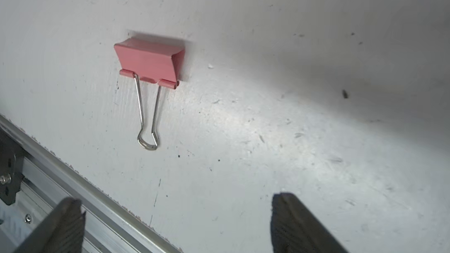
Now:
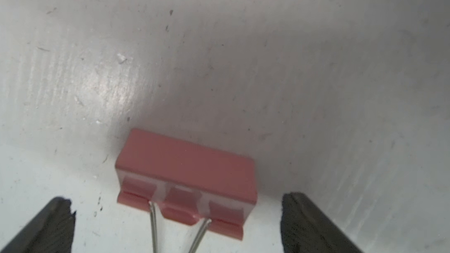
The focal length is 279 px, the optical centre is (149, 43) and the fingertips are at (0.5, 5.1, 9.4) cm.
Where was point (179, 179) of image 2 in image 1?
[141, 54]
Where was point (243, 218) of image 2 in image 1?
[173, 74]
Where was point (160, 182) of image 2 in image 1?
[136, 58]
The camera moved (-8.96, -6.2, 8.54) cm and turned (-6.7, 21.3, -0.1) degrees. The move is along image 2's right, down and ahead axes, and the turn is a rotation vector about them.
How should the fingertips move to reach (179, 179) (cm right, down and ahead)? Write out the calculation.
Match in image 1: (141, 54)
Lens distortion: small
Without the rotation = (141, 54) rotated by (6.7, -21.3, 0.1) degrees = (31, 20)
Parallax in y = 20 − 179 = -159 px
Pixels from centre = 20 − 43 = -23 px
Depth = (focal length × move down − pixels from centre × move ahead) / parallax = (279 × (-6.2) − (-23) × 8.54) / (-159) = (-1729.8 − (-196.42)) / (-159) = -1533.38 / (-159) = 9.6 cm
Right of the camera ≈ 1.0 cm
Down from the camera ≈ 4.4 cm
From the fingertips = (right, down, depth) − fingertips = (1.0, 4.4, 9.6) − (0.5, 5.1, 9.4) = (0.5, -0.7, 0.2) cm
Would the fingertips close on that exact spot? yes
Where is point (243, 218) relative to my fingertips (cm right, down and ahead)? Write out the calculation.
Match in image 1: (173, 74)
Lens distortion: small
Without the rotation = (173, 74) rotated by (6.7, -21.3, 0.1) degrees = (67, 41)
Parallax in y = 41 − 218 = -177 px
Pixels from centre = 41 − 43 = -2 px
Depth = (focal length × move down − pixels from centre × move ahead) / parallax = (279 × (-6.2) − (-2) × 8.54) / (-177) = (-1729.8 − (-17.08)) / (-177) = -1712.72 / (-177) = 9.7 cm
Right of the camera ≈ 3.2 cm
Down from the camera ≈ 5.6 cm
From the fingertips = (right, down, depth) − fingertips = (3.2, 5.6, 9.7) − (0.5, 5.1, 9.4) = (2.7, 0.5, 0.3) cm
Would the fingertips close on that exact spot? maybe
